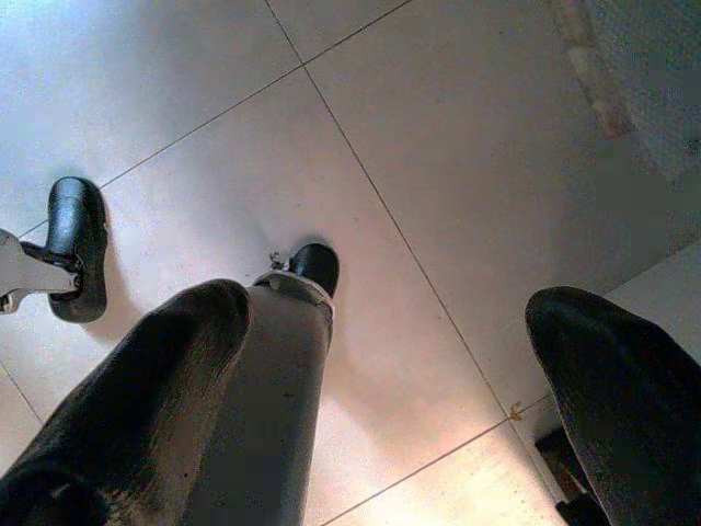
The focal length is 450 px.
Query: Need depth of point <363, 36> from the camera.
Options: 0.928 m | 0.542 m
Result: 0.542 m
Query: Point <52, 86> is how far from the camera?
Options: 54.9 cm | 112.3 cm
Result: 54.9 cm
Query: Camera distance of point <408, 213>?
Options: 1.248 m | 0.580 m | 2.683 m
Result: 0.580 m
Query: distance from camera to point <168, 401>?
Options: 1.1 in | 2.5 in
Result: 2.5 in
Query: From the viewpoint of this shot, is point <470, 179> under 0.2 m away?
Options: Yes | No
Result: No
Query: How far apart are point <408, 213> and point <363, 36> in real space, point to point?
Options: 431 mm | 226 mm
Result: 226 mm
